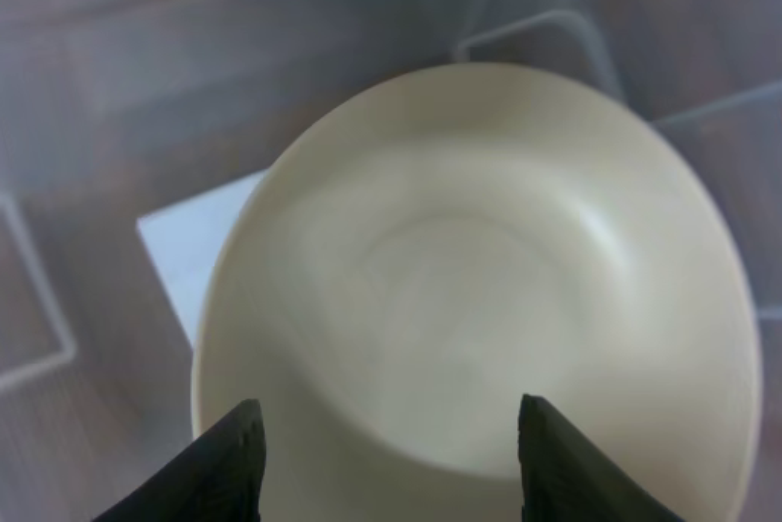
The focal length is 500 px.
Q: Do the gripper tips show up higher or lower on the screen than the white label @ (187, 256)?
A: The gripper tips are lower in the image.
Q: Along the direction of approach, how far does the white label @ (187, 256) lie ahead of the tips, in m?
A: Approximately 0.123 m.
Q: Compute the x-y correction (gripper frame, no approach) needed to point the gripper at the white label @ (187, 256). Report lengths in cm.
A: It's 8.5 cm left and 2.3 cm down.
